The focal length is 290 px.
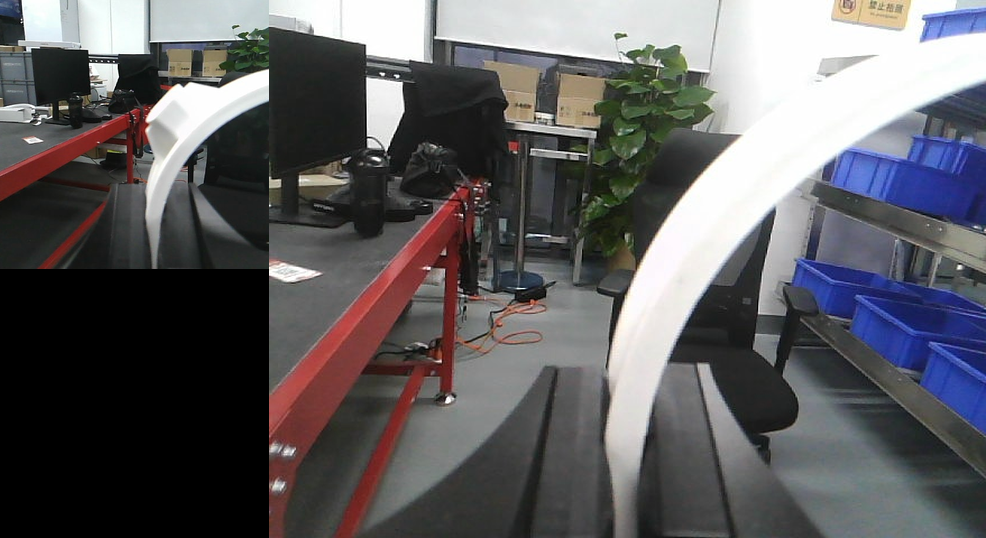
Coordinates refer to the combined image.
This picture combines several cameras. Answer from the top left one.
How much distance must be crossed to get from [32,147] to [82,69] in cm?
86.6

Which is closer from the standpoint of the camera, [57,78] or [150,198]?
[150,198]

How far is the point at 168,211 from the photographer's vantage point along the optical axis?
9.2 centimetres

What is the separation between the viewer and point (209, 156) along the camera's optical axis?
6.280 ft

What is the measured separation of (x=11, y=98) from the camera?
7.642 ft

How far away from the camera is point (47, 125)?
1.94 metres

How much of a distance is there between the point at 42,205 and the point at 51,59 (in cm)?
128.5

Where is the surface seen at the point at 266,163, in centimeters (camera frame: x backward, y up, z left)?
(-179.2, -18.5, -82.7)

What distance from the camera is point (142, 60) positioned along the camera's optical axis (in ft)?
8.56

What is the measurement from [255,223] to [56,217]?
1.52 meters

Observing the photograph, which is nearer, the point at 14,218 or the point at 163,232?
the point at 163,232

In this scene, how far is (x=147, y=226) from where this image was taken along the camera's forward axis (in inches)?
3.38

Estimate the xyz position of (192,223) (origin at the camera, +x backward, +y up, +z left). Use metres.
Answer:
(-0.087, -0.026, -0.017)

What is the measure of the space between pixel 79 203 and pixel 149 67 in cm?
133.1

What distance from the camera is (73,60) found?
2044mm

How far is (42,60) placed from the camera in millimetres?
1794
